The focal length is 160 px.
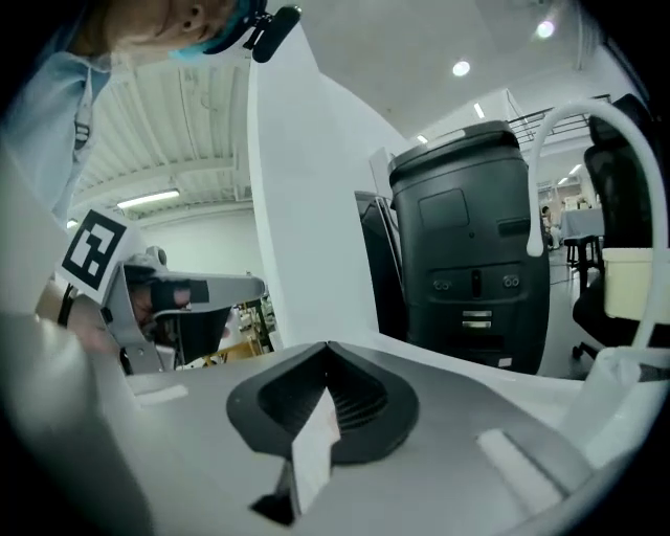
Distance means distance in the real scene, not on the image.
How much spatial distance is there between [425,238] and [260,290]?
0.553 m

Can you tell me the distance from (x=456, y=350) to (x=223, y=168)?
3.239m

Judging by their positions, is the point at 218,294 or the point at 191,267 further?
the point at 191,267

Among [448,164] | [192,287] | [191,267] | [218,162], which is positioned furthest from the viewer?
[191,267]

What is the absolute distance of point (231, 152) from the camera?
188.9 centimetres

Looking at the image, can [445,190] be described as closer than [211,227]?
Yes

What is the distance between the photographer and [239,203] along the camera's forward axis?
124.85 inches

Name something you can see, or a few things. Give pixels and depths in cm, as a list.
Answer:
- dark cabinet (472, 242): 40.2 cm

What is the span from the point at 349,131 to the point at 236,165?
5.631 feet

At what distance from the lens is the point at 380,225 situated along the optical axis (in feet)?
2.934

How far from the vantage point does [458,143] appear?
334 millimetres

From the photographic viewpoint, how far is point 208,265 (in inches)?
117.61

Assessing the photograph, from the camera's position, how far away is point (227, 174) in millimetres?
2365

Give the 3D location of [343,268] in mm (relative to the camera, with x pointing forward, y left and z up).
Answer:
(374, -22, -7)

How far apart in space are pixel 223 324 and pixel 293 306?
171mm

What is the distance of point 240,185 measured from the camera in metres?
2.520

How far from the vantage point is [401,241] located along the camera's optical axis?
0.624 m

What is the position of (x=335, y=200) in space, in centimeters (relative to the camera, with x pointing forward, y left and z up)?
(37.0, -0.2, 15.8)
